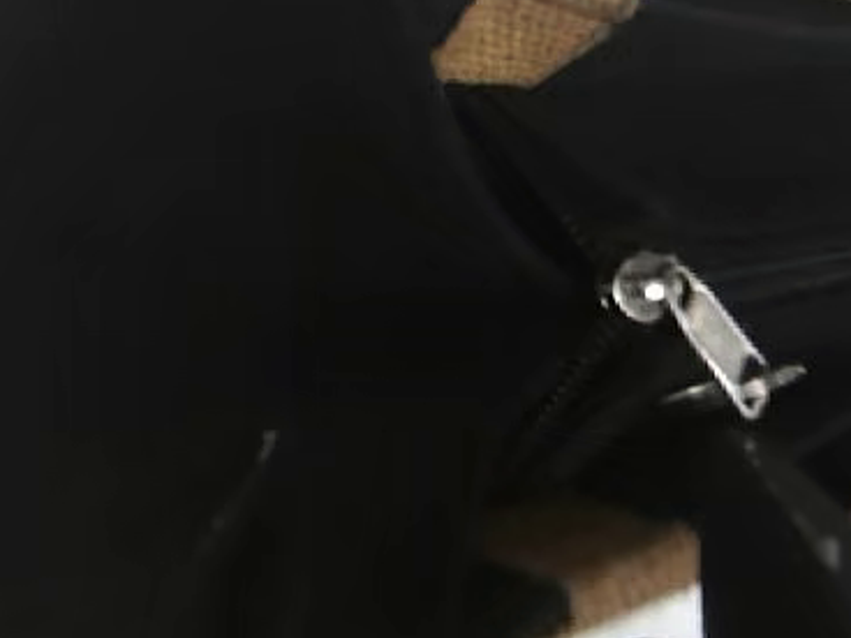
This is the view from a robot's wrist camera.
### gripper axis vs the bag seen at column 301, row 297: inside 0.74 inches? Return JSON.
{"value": false}

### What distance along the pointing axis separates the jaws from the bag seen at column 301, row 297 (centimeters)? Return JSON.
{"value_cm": 3.5}

